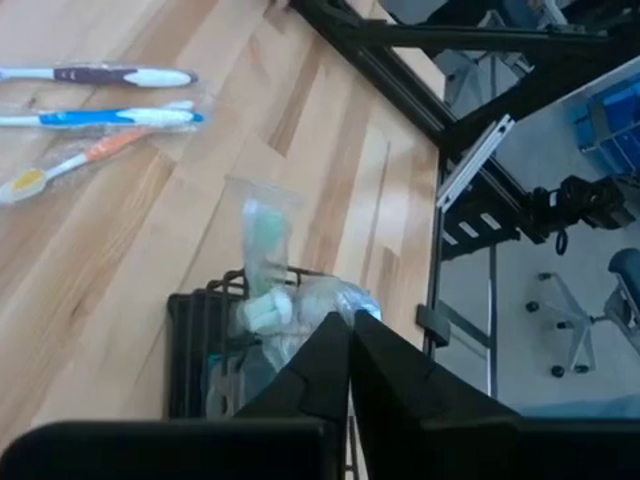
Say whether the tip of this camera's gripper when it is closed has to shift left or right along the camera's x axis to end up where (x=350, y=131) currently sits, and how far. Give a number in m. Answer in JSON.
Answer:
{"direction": "right", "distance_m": 0.028}

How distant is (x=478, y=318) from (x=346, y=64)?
73.82 inches

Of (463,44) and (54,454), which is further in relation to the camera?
(463,44)

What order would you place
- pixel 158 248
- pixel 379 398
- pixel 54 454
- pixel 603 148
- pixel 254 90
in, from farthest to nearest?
pixel 603 148 → pixel 254 90 → pixel 158 248 → pixel 379 398 → pixel 54 454

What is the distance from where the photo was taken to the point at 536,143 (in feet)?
11.777

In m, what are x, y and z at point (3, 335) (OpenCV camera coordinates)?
(-0.179, 0.054, 0.236)

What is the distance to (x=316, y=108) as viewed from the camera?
493 mm

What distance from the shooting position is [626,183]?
2.125ft

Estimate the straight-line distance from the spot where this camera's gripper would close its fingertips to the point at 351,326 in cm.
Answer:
1.5

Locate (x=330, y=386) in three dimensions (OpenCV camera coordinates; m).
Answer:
(0.002, 0.023, 0.067)

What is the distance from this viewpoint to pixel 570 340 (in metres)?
2.663

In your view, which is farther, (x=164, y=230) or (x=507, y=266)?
(x=507, y=266)

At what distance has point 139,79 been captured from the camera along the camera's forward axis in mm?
340

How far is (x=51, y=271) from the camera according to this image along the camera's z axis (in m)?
0.263

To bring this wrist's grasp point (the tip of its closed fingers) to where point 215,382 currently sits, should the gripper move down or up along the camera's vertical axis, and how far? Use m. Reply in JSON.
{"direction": "down", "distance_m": 0.059}

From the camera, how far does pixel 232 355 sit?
22.6cm

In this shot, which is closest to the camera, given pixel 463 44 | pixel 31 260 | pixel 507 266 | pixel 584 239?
pixel 31 260

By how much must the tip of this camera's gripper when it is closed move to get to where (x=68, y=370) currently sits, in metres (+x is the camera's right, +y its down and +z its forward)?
(-0.158, 0.057, 0.142)

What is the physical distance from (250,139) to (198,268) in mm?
145

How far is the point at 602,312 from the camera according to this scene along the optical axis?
9.711 ft

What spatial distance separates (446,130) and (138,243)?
1.612 ft

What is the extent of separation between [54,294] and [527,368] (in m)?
2.506

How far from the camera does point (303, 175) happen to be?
1.454 feet

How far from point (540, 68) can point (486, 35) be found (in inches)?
3.41

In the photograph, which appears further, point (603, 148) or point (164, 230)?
point (603, 148)

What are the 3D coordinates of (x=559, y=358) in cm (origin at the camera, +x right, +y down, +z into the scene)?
(143.4, 70.7, 259.4)

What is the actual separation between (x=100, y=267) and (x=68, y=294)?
26mm
